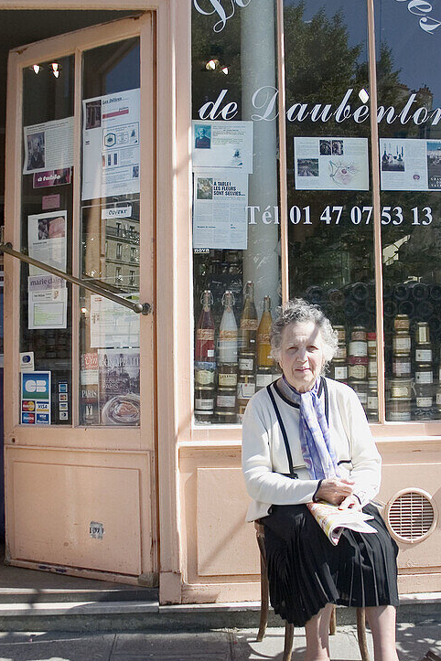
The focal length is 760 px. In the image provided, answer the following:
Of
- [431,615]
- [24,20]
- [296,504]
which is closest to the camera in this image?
[296,504]

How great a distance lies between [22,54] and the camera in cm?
439

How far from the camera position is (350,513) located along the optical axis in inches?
110

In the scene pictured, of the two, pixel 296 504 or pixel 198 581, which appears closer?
pixel 296 504

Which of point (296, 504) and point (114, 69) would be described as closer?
point (296, 504)

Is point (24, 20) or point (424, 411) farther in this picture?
point (24, 20)

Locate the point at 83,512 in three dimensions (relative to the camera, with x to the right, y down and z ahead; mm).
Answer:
(-708, 945, 3973)

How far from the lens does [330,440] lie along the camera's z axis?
305 cm

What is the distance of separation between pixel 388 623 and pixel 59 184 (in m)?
2.81

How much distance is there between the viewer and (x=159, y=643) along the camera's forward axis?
3.47m

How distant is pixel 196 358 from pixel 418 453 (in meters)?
1.21

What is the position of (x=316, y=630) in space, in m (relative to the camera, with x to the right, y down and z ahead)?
(0.36, 1.13, 2.84)

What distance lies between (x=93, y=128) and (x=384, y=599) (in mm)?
2775

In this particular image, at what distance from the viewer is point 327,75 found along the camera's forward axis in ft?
13.0

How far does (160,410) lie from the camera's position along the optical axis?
12.2ft

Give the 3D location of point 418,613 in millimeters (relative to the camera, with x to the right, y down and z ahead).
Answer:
(973, 1389, 3678)

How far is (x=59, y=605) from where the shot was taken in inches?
143

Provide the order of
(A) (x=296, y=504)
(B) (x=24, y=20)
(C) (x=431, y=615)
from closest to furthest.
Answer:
1. (A) (x=296, y=504)
2. (C) (x=431, y=615)
3. (B) (x=24, y=20)

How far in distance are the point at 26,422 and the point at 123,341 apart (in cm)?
73

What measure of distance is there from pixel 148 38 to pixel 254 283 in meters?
1.35

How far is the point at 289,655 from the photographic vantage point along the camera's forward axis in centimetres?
310

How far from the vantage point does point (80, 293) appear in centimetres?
414

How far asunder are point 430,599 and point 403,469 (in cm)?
64
